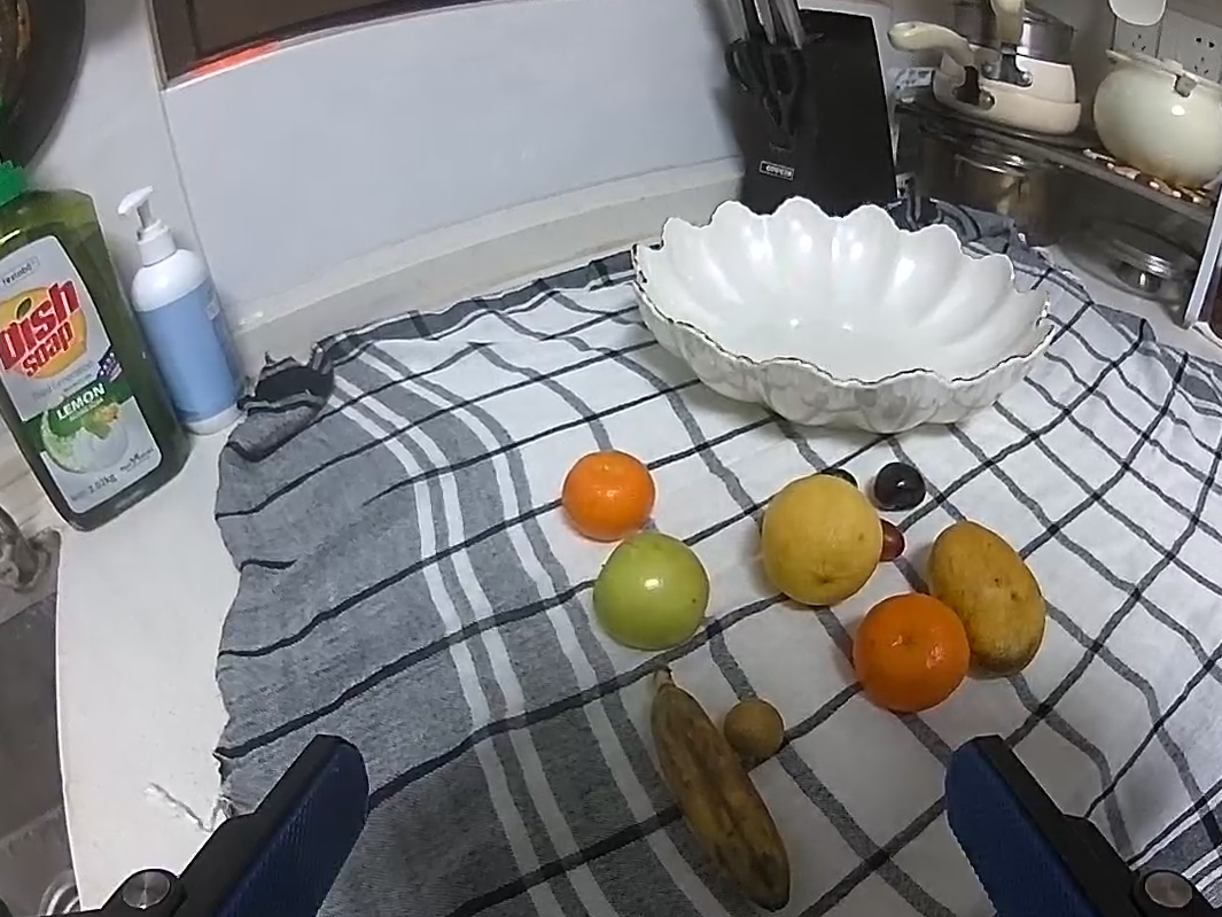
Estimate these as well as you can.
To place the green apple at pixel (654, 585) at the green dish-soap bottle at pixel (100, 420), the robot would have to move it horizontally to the left in the image.
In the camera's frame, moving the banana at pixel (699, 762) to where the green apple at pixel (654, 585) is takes 2 cm to the left, 6 cm up and 4 cm forward.
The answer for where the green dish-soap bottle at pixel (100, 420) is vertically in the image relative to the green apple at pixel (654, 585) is up.
